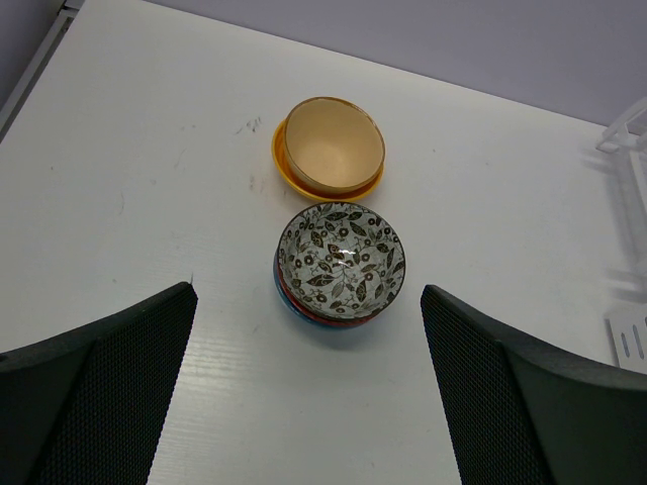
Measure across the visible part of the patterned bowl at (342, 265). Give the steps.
Real size ≈ 11.3 cm
Opposite edges: (341, 202), (341, 321)
Size in pixels = 321 - 202 = 119 px
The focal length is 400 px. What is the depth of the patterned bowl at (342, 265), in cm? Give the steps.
Depth = focal length * real size / size in pixels = 400 * 11.3 / 119 = 38.0 cm
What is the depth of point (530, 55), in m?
0.550
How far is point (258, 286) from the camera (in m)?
0.402
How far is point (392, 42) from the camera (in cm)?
55.4
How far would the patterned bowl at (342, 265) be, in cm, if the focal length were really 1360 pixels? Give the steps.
Depth = focal length * real size / size in pixels = 1360 * 11.3 / 119 = 129.1 cm
